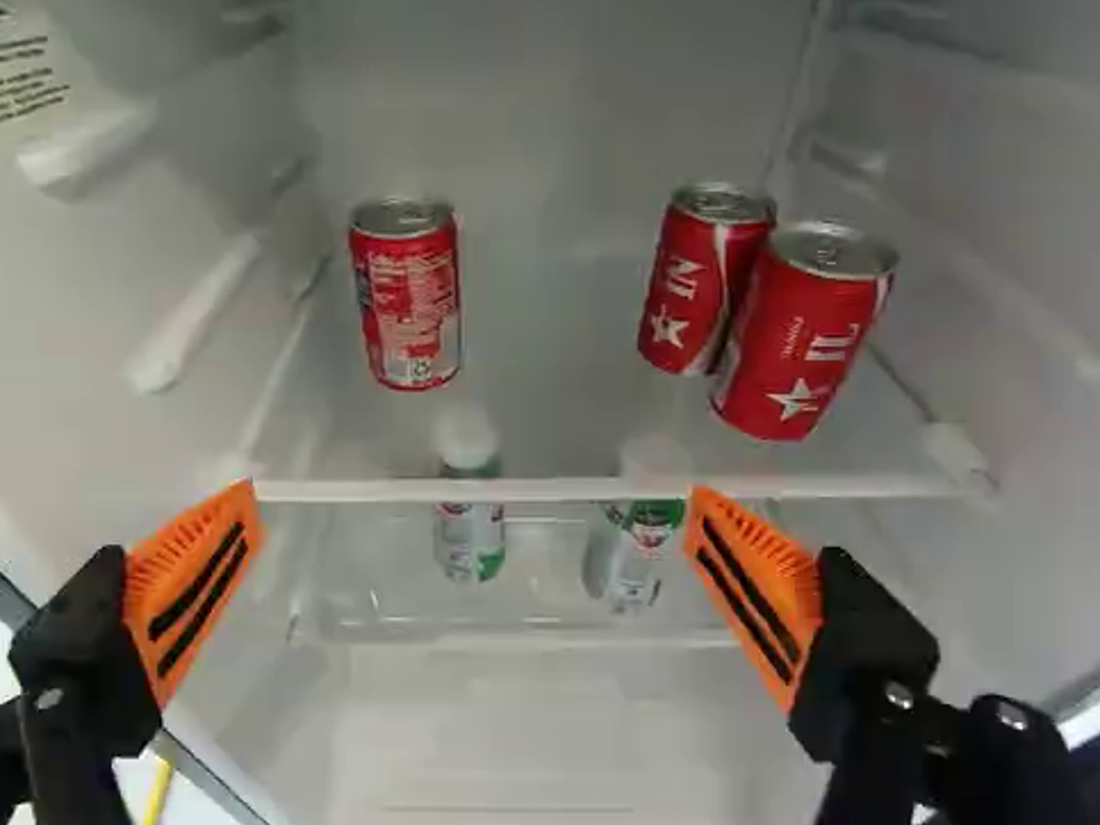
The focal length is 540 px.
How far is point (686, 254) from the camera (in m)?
0.293
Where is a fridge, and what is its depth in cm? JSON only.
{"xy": [71, 78], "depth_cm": 18.3}
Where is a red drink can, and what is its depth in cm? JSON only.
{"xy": [399, 242], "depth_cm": 27.1}
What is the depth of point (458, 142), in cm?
42.9
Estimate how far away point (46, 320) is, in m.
0.175
